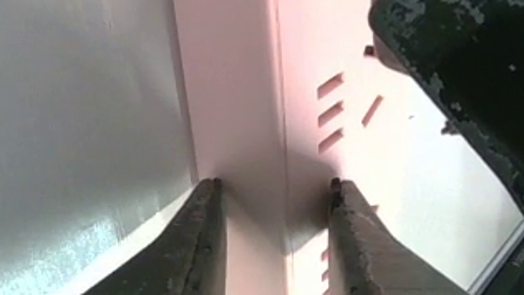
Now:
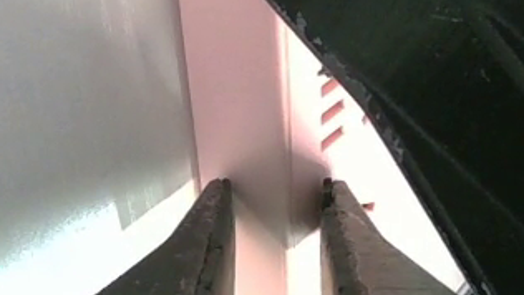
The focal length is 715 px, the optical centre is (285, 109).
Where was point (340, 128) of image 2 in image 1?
[340, 130]
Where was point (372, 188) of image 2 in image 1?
[378, 181]
